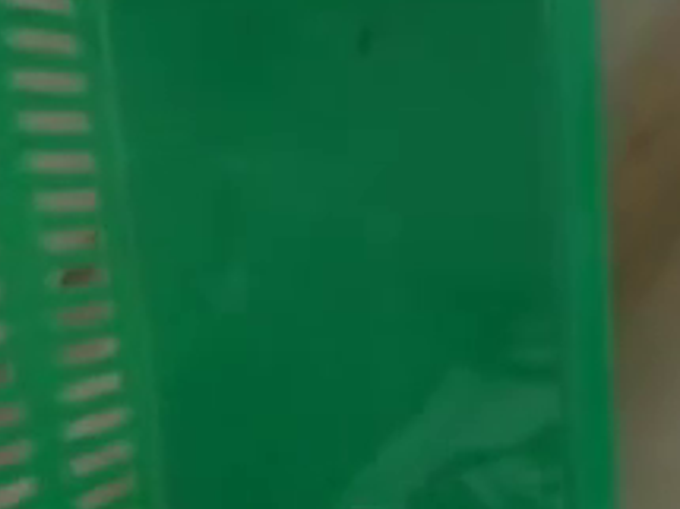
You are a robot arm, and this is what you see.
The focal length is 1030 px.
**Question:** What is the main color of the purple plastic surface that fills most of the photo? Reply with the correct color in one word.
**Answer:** Green

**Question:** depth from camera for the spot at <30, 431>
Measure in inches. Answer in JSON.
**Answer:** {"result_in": 7.2}

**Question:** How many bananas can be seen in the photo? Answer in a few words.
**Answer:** There are none.

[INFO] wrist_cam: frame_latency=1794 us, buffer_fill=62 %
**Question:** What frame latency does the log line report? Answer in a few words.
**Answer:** 1794 us

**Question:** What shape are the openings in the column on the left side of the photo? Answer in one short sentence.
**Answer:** They are narrow, elongated slots.

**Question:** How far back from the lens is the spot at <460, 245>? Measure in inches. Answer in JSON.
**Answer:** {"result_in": 7.3}

